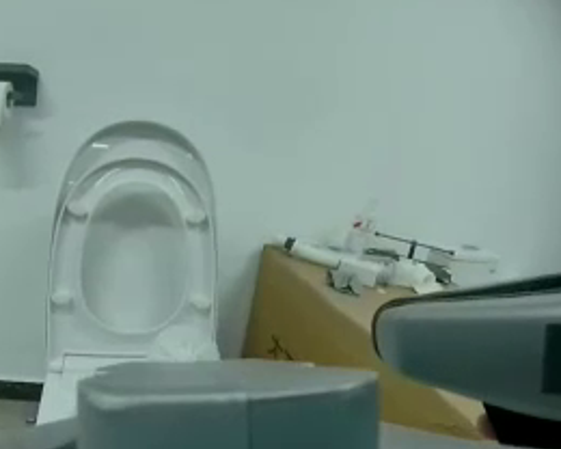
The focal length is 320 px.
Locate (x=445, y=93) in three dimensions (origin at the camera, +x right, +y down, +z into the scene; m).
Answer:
(0.673, -0.518, 1.267)

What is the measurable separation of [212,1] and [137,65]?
29.6 cm

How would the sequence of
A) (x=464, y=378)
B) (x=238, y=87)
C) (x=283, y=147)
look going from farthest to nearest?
(x=283, y=147), (x=238, y=87), (x=464, y=378)

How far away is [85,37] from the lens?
0.720 metres

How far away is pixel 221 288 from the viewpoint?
3.459 feet

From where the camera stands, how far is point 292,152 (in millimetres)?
1045

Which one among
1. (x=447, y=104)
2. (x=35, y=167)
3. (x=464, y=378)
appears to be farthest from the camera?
(x=447, y=104)

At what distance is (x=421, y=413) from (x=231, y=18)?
1.044m

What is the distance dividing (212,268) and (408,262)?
616 mm

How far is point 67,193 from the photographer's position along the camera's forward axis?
549 millimetres

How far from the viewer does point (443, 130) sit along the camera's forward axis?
1.298m

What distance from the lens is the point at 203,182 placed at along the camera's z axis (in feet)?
2.291

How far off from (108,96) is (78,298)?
562 mm

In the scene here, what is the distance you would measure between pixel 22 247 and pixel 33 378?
0.506 metres

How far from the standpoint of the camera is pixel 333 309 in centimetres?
70.6

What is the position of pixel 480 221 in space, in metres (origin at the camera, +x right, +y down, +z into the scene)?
(0.956, -0.025, 1.523)

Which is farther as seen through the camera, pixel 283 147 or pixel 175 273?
pixel 283 147

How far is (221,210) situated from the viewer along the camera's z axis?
0.991 meters

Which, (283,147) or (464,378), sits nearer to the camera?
(464,378)

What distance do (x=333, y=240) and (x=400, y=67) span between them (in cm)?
67.2

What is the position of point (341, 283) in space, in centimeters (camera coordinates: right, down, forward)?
(16.0, 15.0, 84.5)

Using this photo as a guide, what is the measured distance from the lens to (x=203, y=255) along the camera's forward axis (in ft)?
2.266

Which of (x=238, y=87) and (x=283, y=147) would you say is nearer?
(x=238, y=87)
